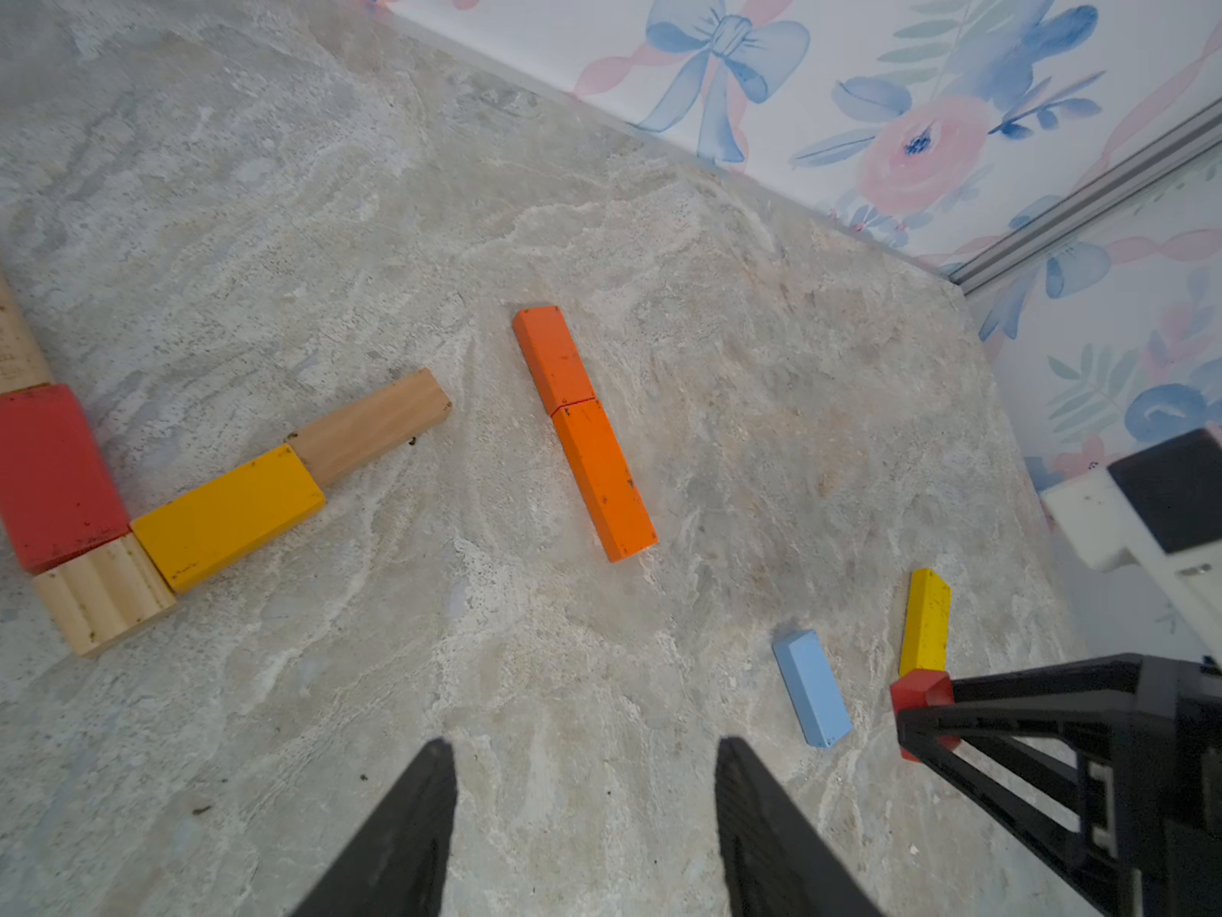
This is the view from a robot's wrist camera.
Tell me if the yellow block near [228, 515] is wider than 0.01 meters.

Yes

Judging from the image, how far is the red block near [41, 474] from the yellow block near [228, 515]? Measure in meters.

0.057 meters

